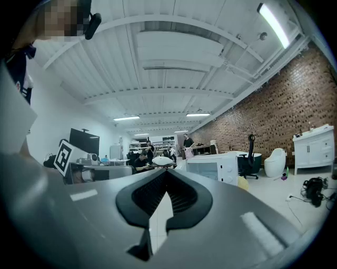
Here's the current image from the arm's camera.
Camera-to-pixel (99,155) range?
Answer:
2.79m
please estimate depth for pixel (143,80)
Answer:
1.95m
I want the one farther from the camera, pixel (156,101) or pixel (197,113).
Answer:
pixel (197,113)
